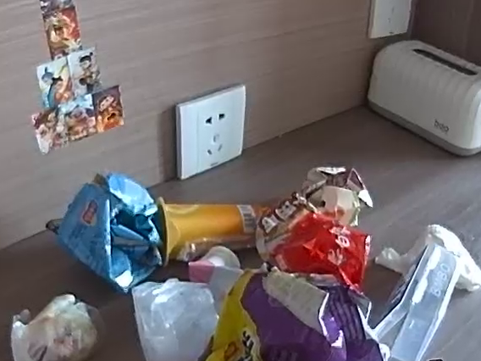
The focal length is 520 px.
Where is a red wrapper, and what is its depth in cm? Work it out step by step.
Position in the image: (317, 246)
Endpoints: (283, 236), (367, 259)
Size in pixels = sqrt((367 - 283)^2 + (259 - 236)^2) = 87 px
True size ≈ 6.6 cm
Depth = focal length * true size / size in pixels = 520 * 6.6 / 87 = 39.4 cm
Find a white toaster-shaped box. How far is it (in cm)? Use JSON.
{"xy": [426, 89], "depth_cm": 57.1}
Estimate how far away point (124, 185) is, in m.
0.40
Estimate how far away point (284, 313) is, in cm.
28.7
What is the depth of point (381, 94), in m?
0.63
